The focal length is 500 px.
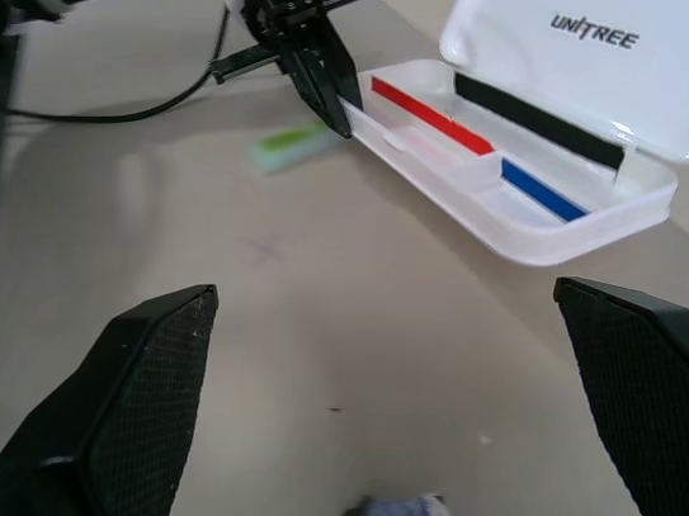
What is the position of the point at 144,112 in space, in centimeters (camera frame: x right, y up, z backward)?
(-15.1, 11.1, -37.6)

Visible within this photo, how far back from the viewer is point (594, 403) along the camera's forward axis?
8.7 centimetres

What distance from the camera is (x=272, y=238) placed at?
0.924ft

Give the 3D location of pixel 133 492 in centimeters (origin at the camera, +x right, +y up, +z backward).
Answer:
(-2.7, -3.0, -6.4)

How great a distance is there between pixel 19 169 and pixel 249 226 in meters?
0.182

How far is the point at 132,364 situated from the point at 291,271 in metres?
0.198

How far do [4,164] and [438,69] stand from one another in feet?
1.033

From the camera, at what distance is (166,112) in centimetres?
37.8

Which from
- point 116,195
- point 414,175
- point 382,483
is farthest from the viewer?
point 116,195

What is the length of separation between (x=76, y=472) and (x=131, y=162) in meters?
0.320

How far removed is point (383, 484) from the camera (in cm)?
19.0

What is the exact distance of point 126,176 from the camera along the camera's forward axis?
331 mm

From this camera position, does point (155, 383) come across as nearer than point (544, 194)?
Yes

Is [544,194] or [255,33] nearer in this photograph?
[544,194]

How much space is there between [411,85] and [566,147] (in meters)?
0.124

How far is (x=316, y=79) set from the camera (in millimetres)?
310

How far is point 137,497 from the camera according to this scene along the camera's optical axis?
6.5 cm

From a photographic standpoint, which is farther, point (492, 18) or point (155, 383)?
point (492, 18)

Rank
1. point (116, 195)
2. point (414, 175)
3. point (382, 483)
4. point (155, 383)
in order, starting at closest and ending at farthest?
point (155, 383) → point (382, 483) → point (414, 175) → point (116, 195)

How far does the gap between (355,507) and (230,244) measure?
0.521ft

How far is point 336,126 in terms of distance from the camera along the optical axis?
30.9 centimetres

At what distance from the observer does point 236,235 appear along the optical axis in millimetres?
286

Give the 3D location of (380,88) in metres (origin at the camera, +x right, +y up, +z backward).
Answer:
(0.026, 0.122, -0.355)
